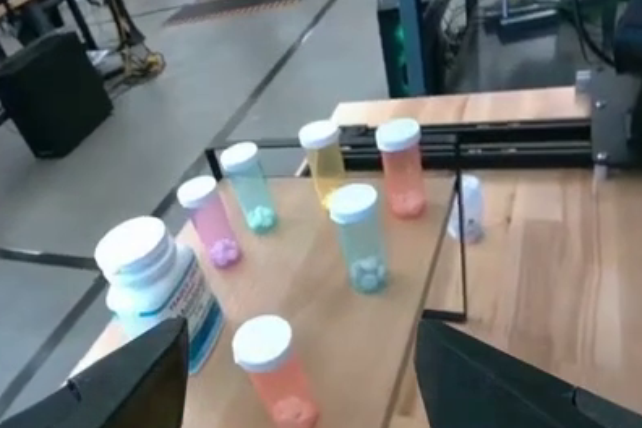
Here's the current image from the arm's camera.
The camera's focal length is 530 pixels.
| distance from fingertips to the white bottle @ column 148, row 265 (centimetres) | 16.5 |
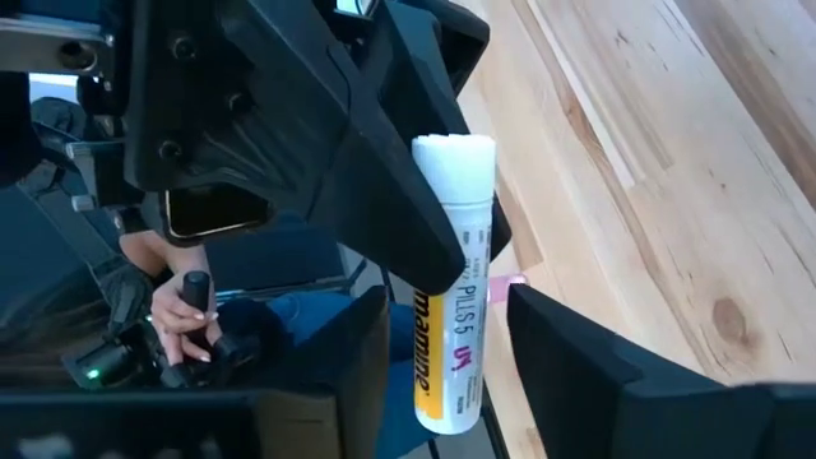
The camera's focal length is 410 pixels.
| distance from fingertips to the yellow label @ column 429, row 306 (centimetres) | 1.4 |
